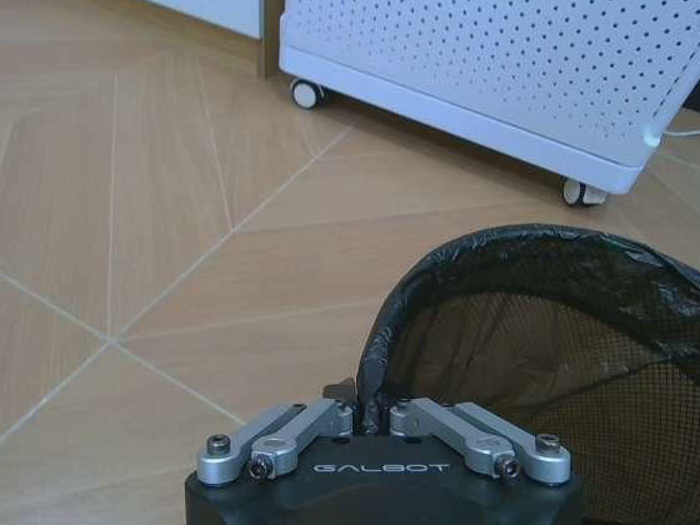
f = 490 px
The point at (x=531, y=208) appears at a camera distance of 732 mm.
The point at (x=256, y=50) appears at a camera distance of 877 mm.
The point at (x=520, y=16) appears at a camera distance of 603 mm.
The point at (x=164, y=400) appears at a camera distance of 448 mm.
